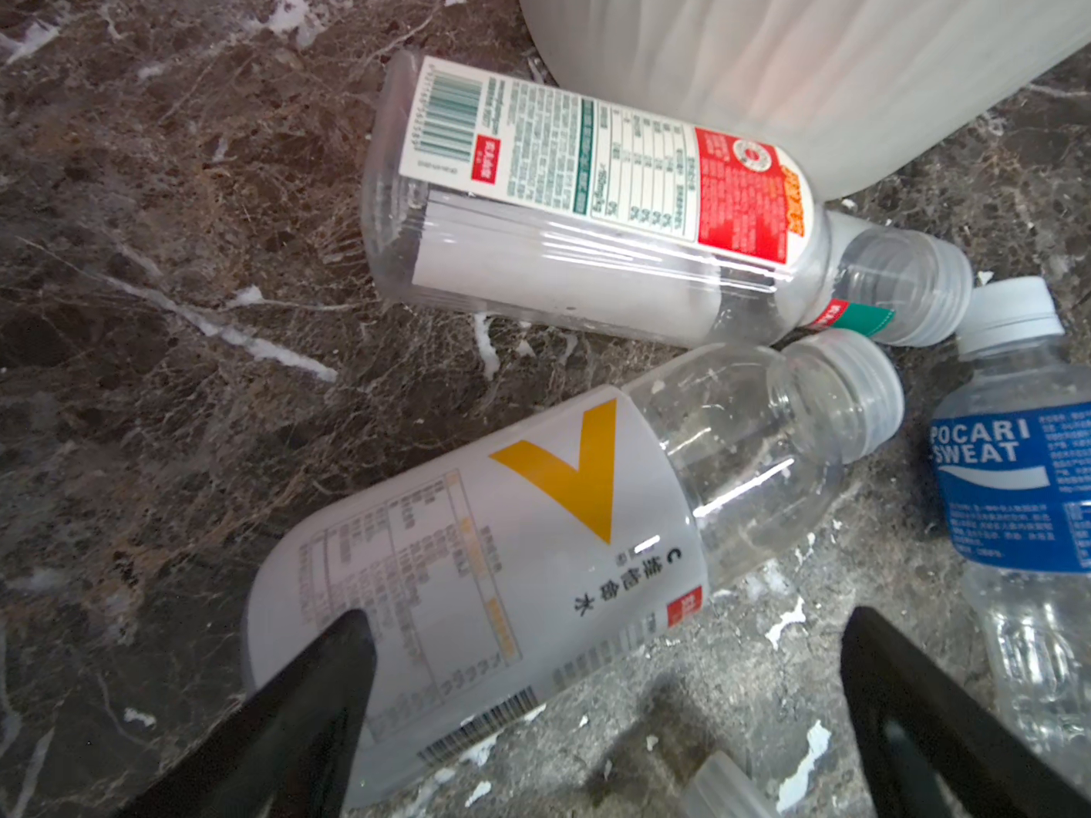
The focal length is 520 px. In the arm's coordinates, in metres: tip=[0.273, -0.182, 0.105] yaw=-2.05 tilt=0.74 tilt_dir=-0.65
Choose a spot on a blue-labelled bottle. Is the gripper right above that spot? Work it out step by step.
Blue-labelled bottle: at (1052, 459)
Where the gripper would land: (581, 607)
Gap right in the image ≈ 0.146 m
Gap up in the image ≈ 0.032 m
Image right, in the arm's axes = (cos(yaw), sin(yaw)) = (cos(-2.05), sin(-2.05)) = (-0.461, -0.887)
Image up, in the arm's axes = (-sin(yaw), cos(yaw)) = (0.887, -0.461)
Move = gap right × image right + gap up × image up = 0.146 × (-0.461, -0.887) + 0.032 × (0.887, -0.461) = (-0.039, -0.144) m
Goal = tip + move = (0.273, -0.182) + (-0.039, -0.144) = (0.234, -0.326) m
Distance to move = √((-0.039)² + (-0.144)²) = 0.149 m
Lined up (within 0.02 m)? 0.149 ≥ 0.02, so no
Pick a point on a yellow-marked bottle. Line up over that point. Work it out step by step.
Yellow-marked bottle: at (559, 540)
Where the gripper would land: (581, 607)
Gap right in the image ≈ -0.005 m
Gap up in the image ≈ 0.014 m
Image right, in the arm's axes = (cos(yaw), sin(yaw)) = (cos(-2.05), sin(-2.05)) = (-0.461, -0.887)
Image up, in the arm's axes = (-sin(yaw), cos(yaw)) = (0.887, -0.461)
Move = gap right × image right + gap up × image up = -0.005 × (-0.461, -0.887) + 0.014 × (0.887, -0.461) = (0.015, -0.002) m
Goal = tip + move = (0.273, -0.182) + (0.015, -0.002) = (0.288, -0.184) m
Distance to move = √(0.015² + (-0.002)²) = 0.015 m
Lined up already (within 0.02 m)? 0.015 < 0.02, so yes
